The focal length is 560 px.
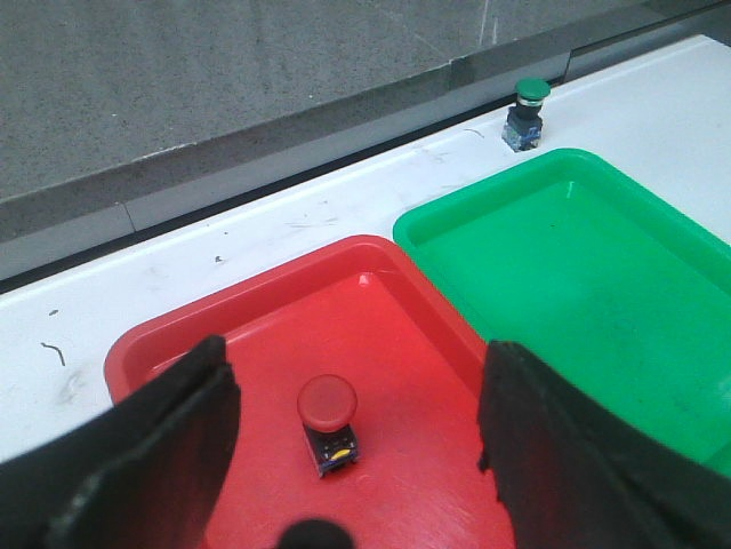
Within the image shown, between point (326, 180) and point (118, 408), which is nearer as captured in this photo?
point (118, 408)

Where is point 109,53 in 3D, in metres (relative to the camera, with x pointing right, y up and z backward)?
(-0.286, 0.217, -0.627)

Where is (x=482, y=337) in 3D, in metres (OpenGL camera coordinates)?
(0.093, -0.071, -0.448)

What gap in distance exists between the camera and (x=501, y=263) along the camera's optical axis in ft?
1.77

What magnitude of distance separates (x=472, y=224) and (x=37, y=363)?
413 mm

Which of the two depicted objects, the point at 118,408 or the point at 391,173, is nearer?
the point at 118,408

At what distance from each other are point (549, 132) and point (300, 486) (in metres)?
0.51

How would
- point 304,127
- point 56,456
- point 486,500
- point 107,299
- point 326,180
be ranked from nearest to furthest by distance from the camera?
point 56,456 < point 486,500 < point 107,299 < point 304,127 < point 326,180

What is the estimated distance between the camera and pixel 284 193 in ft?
2.01

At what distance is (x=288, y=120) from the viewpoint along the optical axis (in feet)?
1.82

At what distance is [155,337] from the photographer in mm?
452

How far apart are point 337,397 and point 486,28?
513 mm

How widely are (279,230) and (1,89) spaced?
31.4 centimetres

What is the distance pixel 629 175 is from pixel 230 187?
0.44 m

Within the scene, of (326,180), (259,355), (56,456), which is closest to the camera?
(56,456)

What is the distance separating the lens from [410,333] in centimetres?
48.3

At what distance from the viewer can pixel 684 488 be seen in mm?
67

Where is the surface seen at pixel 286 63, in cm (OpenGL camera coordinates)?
(-8.8, 20.4, -61.7)

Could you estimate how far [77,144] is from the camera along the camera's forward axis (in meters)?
0.51

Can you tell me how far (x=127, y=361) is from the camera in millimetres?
434

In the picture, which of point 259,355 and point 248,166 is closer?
point 259,355

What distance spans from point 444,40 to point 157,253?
40.1 centimetres

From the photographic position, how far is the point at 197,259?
546 millimetres
